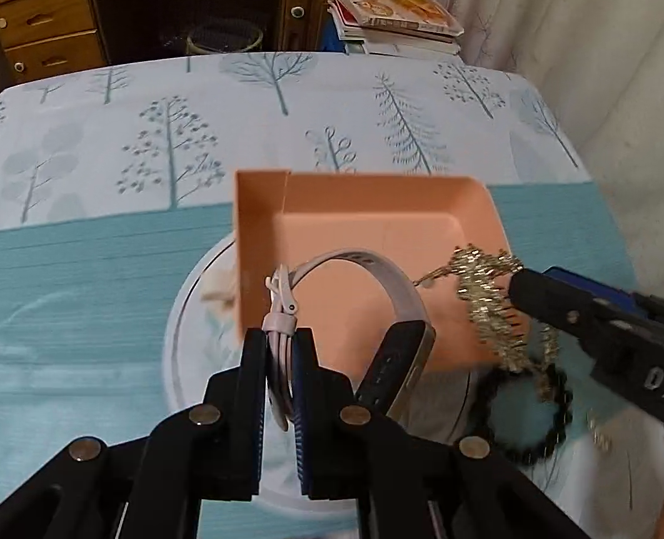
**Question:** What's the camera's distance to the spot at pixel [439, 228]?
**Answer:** I'd estimate 11.5 inches.

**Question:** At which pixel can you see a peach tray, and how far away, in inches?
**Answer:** [373, 221], 11.1 inches

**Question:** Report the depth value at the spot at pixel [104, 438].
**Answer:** It's about 7.3 inches away.

